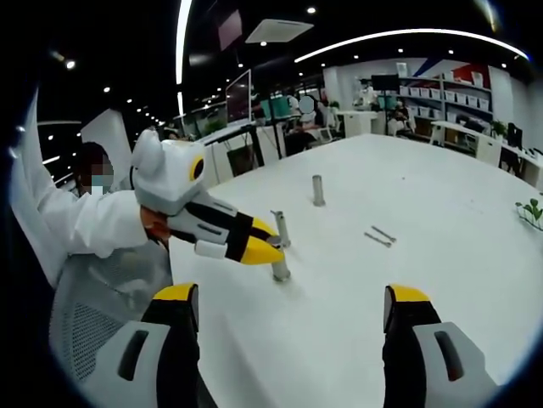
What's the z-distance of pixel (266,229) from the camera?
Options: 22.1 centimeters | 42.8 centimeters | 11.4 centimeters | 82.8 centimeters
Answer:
22.1 centimeters
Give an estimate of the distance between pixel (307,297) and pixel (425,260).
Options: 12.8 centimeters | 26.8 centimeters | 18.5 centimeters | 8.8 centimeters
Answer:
18.5 centimeters
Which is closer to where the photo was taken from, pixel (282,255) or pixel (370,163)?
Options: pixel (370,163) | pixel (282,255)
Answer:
pixel (282,255)
